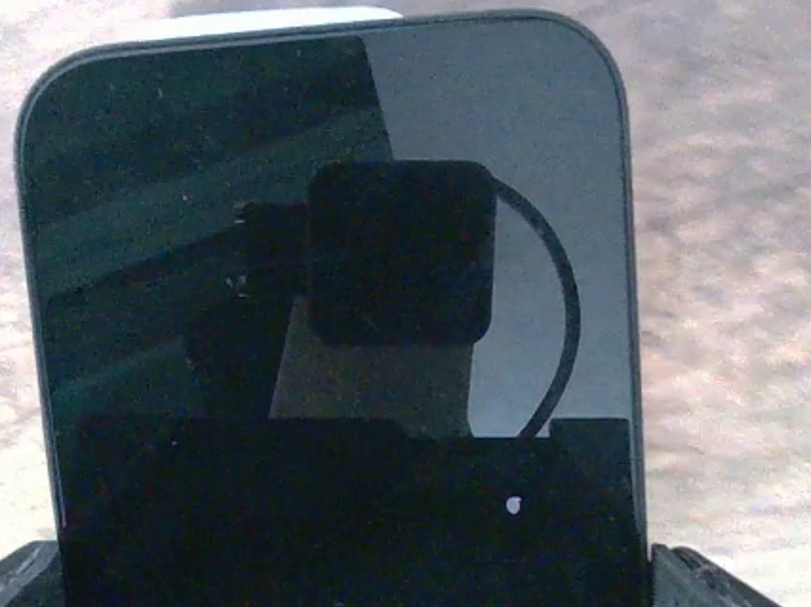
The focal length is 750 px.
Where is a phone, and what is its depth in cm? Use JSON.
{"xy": [334, 265], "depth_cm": 8.6}
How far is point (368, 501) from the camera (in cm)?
8.8
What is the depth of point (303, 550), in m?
0.09
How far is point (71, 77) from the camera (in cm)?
8.6
